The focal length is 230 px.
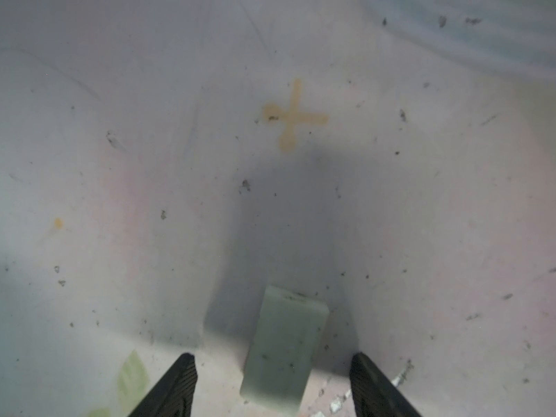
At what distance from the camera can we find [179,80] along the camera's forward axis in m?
0.09

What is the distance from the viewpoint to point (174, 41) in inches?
3.64

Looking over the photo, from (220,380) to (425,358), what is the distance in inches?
3.45

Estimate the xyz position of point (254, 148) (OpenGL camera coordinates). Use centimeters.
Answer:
(-1.0, 2.2, -9.3)

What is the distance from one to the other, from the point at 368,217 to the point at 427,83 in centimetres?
4.8

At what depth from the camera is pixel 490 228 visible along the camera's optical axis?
0.09 meters

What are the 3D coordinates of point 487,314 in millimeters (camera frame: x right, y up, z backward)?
(79, -38, -89)

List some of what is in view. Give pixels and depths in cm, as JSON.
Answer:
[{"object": "pale green eraser", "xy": [283, 346], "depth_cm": 8.9}]

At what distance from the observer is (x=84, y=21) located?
0.10 m

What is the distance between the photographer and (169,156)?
3.80 inches

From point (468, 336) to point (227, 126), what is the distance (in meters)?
0.12

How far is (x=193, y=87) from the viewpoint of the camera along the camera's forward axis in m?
0.09

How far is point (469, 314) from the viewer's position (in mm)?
90

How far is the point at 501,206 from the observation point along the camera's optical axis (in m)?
0.09

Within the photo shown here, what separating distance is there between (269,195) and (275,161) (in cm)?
1.3
